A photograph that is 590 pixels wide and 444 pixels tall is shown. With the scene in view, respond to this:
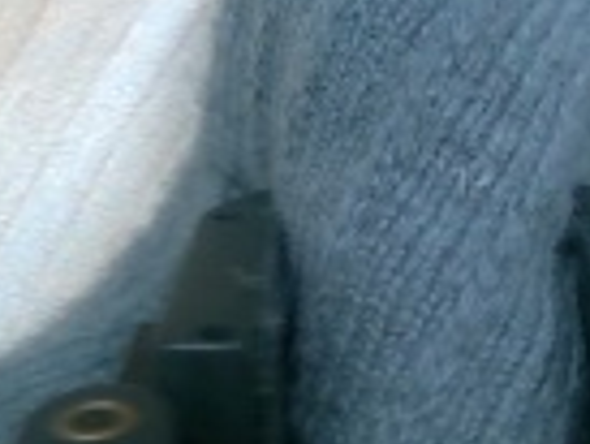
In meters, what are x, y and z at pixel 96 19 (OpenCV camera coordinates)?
(-0.027, -0.027, 0.132)

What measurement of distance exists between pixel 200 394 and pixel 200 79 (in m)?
0.062

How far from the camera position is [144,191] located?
0.405ft

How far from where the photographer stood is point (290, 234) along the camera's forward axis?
9.7 cm

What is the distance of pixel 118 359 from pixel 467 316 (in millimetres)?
41

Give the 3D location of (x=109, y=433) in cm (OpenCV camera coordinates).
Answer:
(-1.4, 1.6, 7.2)

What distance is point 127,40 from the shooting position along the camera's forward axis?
0.131m

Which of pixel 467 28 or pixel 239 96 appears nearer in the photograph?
pixel 467 28

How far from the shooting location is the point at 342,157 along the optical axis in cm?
9.5

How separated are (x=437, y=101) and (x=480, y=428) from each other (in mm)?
33

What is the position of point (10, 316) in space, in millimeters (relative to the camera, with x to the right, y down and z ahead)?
(-35, 12, 118)

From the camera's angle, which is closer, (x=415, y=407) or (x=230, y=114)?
(x=415, y=407)

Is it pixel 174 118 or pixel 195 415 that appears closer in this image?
pixel 195 415

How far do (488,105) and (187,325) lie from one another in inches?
1.52

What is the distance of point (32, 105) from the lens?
12.8cm

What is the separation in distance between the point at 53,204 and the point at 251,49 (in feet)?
0.112

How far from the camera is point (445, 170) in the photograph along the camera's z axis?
0.305 feet

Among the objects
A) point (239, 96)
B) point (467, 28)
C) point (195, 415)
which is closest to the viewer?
point (195, 415)

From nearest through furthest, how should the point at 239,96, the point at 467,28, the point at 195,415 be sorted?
the point at 195,415
the point at 467,28
the point at 239,96

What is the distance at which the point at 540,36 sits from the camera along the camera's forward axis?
0.322 feet

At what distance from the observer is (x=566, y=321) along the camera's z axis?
0.090 m

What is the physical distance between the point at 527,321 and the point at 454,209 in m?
0.013

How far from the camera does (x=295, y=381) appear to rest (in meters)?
0.090
